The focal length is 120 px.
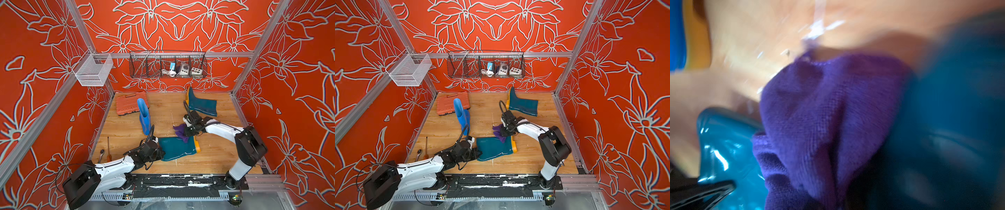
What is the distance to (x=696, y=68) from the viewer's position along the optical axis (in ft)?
0.596

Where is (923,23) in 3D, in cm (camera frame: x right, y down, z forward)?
(7.4, -6.3, 9.8)

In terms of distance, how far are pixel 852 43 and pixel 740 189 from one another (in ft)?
0.794

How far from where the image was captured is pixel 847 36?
0.393ft

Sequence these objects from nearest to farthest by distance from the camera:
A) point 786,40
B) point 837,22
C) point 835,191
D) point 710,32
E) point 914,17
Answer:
point 835,191, point 914,17, point 837,22, point 786,40, point 710,32

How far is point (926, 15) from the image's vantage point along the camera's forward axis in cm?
9.7

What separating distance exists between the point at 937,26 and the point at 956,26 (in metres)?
0.012

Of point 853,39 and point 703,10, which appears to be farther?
point 703,10

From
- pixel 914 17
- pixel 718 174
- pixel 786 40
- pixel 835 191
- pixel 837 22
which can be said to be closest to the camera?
pixel 835 191

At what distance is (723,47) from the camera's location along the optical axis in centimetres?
18.5

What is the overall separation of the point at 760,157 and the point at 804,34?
12.8 cm

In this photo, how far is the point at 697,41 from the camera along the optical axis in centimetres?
17.2

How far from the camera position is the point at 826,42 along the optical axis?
12.8 centimetres

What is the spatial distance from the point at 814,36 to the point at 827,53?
0.078 ft

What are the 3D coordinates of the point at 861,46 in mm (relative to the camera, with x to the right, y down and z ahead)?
(27, -53, 116)

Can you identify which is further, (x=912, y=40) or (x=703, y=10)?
(x=703, y=10)

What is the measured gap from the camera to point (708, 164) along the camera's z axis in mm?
170

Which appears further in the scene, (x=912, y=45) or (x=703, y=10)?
(x=703, y=10)

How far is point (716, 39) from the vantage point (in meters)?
0.188

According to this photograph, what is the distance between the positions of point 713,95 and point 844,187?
0.879 feet

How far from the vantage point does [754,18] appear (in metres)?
0.158

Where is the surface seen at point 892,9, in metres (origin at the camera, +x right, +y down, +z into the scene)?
(0.052, -0.078, 0.104)

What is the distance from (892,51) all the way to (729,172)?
253 mm
